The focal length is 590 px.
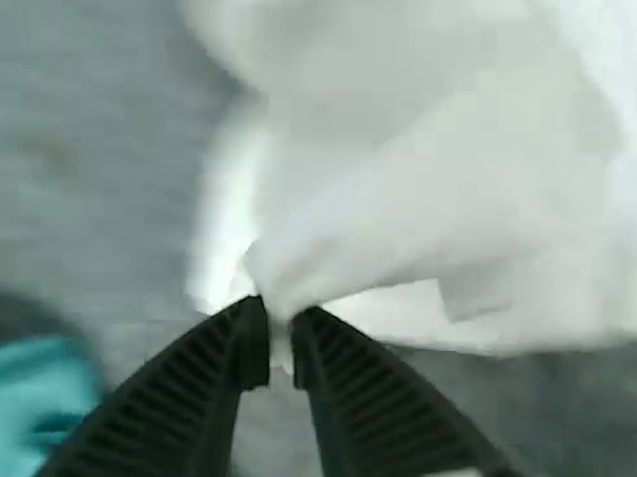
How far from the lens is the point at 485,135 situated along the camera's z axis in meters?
0.170

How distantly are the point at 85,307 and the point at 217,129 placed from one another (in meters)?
0.081

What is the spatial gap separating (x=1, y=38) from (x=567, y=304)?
0.202 m

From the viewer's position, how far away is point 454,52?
0.174 metres

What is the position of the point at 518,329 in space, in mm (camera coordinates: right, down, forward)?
(61, 28, 183)

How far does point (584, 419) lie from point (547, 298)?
0.053 metres

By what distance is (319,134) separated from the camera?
0.183 meters

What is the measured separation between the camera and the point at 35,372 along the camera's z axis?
0.641 feet

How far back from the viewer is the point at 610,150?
17.3 centimetres

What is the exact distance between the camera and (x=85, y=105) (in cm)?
19.7

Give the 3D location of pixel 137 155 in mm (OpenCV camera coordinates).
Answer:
(-62, -29, 199)

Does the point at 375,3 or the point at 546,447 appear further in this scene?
the point at 546,447

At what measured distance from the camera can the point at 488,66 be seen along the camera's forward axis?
0.173 meters

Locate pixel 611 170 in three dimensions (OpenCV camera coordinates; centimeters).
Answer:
(8.6, -2.0, 17.3)

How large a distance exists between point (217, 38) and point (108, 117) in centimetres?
4.6

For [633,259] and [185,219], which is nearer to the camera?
[633,259]

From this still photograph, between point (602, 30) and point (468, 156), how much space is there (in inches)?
2.10

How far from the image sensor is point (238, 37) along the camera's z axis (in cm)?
18.8

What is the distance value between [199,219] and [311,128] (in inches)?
2.01

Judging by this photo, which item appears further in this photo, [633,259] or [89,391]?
[89,391]

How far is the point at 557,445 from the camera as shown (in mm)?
205
